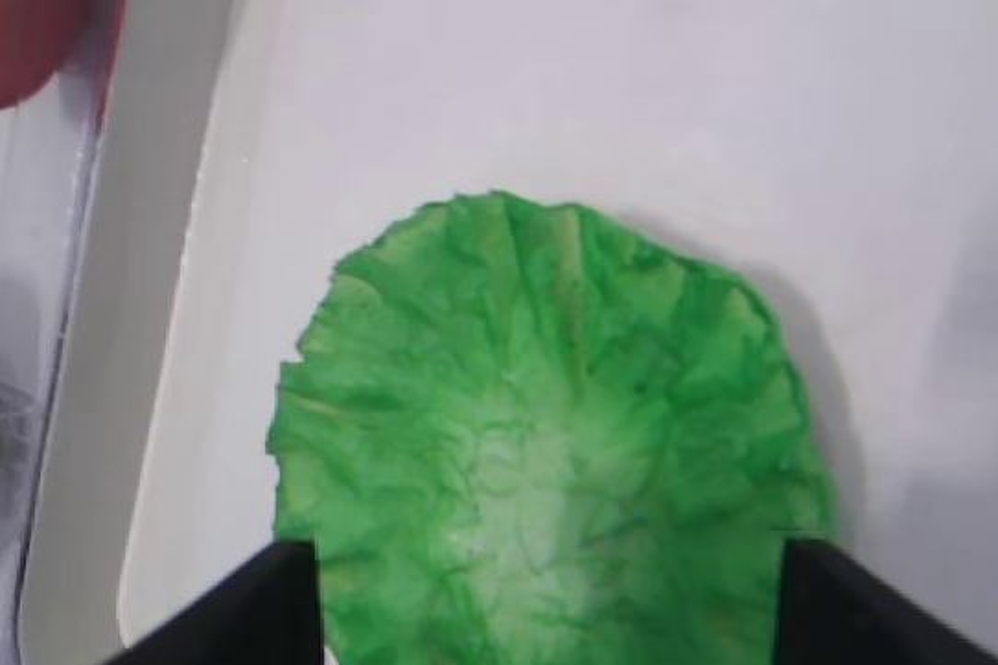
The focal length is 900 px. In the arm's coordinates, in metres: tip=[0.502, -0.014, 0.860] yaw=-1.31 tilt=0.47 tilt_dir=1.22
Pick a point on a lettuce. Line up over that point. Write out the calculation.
Lettuce: at (545, 562)
Going straight down, the gripper lands at: (654, 514)
Offset right in the picture ≈ -0.023 m
Offset up in the picture ≈ -0.012 m
Picture right, in the arm's axes = (cos(yaw), sin(yaw)) = (cos(-1.31), sin(-1.31)) = (0.258, -0.966)
Picture up, in the arm's axes = (-sin(yaw), cos(yaw)) = (0.966, 0.258)
Move = offset right × picture right + offset up × picture up = -0.023 × (0.258, -0.966) + (-0.012) × (0.966, 0.258) = (-0.018, 0.019) m
Target = tip + move = (0.502, -0.014) + (-0.018, 0.019) = (0.484, 0.005) m
Length of the move = √((-0.018)² + 0.019²) = 0.026 m
Lined up before the move (within 0.02 m)? 0.026 ≥ 0.02, so no
